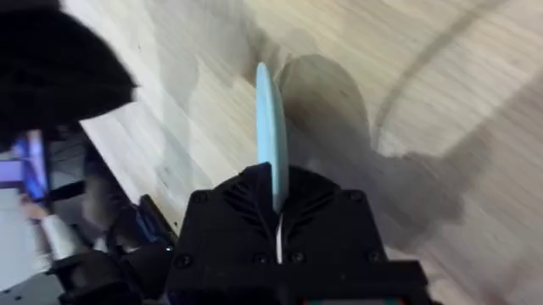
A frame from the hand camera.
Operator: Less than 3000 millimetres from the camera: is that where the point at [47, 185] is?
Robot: Yes.
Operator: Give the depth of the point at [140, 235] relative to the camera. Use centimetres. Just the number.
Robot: 50.7
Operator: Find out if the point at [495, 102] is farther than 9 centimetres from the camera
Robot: Yes.
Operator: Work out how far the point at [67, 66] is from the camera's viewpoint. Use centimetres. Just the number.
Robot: 15.2
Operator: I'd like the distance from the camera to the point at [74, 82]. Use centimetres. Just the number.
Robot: 14.9
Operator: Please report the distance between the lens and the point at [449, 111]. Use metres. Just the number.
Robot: 0.168
